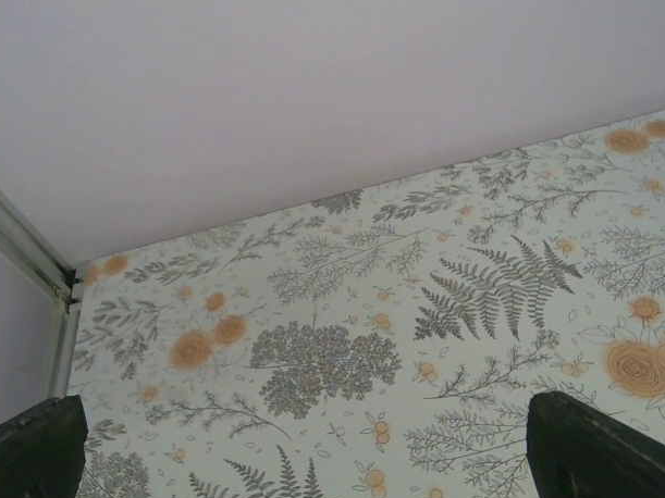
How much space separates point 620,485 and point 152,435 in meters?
0.39

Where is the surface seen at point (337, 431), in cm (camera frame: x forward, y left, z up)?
(36.6, -0.3, -14.1)

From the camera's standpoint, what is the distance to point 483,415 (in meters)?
0.36

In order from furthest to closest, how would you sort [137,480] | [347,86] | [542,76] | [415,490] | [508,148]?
[508,148] → [542,76] → [347,86] → [137,480] → [415,490]

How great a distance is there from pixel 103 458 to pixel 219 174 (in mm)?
288

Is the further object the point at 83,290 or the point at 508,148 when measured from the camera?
the point at 508,148

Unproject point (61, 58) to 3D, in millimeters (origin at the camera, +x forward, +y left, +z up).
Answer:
(377, 229, 161)

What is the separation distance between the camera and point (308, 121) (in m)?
0.47

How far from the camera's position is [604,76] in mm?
509

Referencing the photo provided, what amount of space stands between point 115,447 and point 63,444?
1.143 ft

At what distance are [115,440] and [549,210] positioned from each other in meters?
0.45

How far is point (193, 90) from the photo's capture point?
423mm

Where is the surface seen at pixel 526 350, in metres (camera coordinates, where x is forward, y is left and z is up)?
(0.388, -0.153, -0.081)

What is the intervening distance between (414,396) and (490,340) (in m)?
0.08

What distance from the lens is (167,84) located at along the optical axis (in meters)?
0.41

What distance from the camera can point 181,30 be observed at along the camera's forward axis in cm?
38.5

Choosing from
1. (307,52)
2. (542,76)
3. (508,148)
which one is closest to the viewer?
(307,52)

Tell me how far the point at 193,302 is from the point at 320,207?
172 millimetres

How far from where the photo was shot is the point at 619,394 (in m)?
0.36

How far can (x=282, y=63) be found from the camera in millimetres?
425

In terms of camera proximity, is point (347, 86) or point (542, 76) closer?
point (347, 86)

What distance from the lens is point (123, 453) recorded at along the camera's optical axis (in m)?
0.37

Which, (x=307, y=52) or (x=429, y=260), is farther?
(x=429, y=260)
